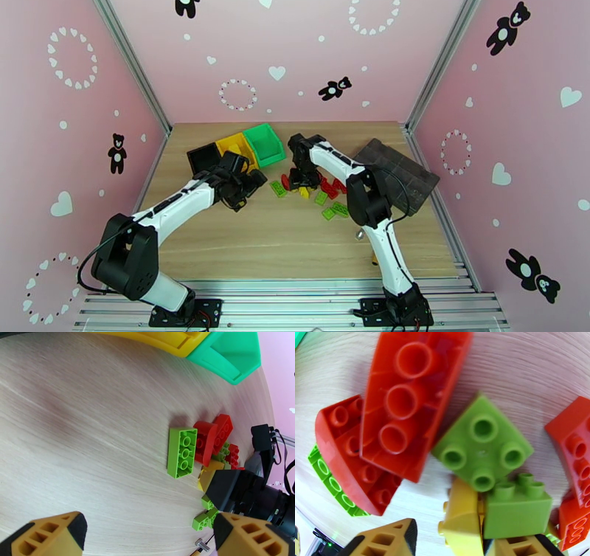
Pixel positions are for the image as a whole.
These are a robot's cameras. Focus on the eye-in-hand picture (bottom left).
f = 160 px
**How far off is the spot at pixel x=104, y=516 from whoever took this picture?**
~182 millimeters

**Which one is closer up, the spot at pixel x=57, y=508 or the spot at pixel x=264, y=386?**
The spot at pixel x=57, y=508

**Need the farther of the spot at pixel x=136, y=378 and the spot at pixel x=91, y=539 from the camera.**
The spot at pixel x=91, y=539

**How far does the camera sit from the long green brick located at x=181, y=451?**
~192 millimeters

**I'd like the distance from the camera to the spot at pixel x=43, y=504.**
~135 millimeters

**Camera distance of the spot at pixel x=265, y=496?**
~152 millimeters

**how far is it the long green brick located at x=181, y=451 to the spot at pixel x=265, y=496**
~136 millimeters

